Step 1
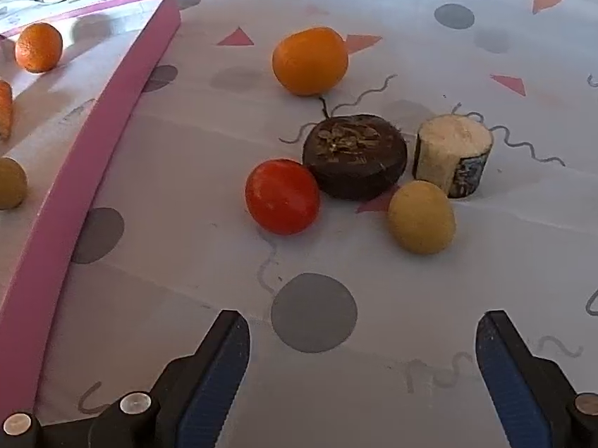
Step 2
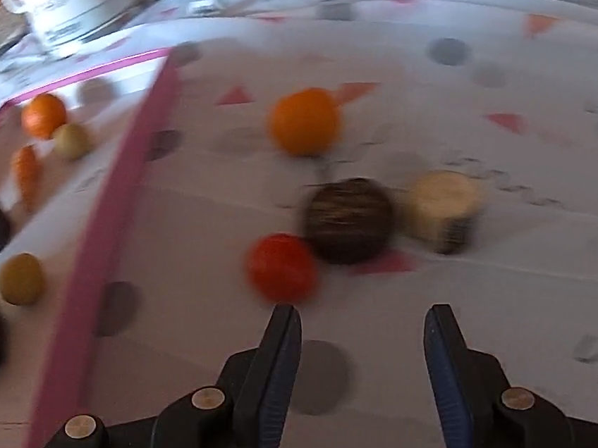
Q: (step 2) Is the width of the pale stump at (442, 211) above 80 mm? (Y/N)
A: N
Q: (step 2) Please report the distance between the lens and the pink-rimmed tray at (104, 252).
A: 185 mm
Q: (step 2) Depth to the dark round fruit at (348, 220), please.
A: 186 mm
